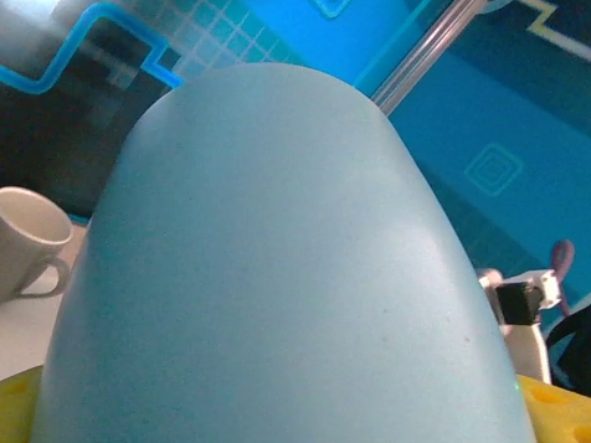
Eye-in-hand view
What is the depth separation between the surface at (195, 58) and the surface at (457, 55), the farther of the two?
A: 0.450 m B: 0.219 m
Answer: B
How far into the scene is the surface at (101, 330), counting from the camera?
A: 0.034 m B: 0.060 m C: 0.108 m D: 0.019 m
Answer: B
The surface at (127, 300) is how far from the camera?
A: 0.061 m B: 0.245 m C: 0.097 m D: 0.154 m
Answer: A
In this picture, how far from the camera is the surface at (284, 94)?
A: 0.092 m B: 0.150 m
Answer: A
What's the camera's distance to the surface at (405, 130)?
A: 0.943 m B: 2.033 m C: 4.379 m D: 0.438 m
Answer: A
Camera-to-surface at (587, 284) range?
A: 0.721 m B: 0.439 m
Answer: A
